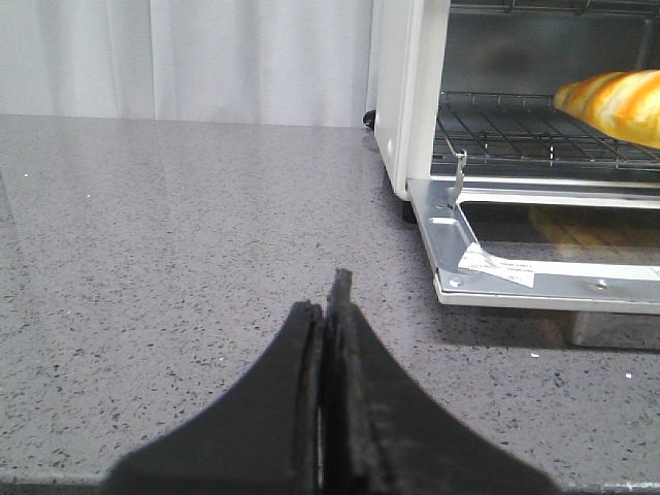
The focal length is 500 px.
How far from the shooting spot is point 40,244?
0.365 m

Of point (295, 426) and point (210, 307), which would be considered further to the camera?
point (210, 307)

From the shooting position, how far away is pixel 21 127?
0.698 m

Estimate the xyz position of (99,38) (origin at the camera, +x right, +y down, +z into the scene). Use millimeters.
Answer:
(-314, -253, 693)

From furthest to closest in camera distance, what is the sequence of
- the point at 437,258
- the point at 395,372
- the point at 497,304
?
1. the point at 437,258
2. the point at 497,304
3. the point at 395,372

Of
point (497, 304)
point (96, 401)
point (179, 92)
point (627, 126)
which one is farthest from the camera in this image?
point (179, 92)

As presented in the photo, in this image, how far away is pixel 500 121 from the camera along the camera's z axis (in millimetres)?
570

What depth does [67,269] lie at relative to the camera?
0.332m

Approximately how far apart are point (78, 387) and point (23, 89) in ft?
2.123

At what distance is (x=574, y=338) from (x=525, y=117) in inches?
14.86

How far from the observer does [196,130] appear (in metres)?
0.718

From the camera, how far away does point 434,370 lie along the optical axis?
24.9cm

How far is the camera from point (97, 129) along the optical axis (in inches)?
27.49

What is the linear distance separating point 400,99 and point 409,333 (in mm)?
185

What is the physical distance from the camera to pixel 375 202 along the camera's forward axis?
0.467 m

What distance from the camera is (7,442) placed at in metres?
0.201

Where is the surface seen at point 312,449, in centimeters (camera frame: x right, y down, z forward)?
(-0.3, 3.3, 7.4)

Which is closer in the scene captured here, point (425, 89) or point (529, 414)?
point (529, 414)

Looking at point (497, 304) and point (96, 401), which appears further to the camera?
point (497, 304)

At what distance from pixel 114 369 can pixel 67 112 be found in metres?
0.612

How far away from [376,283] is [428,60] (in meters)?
0.160

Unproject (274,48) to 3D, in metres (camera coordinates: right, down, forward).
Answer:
(-0.078, -0.243, 0.702)
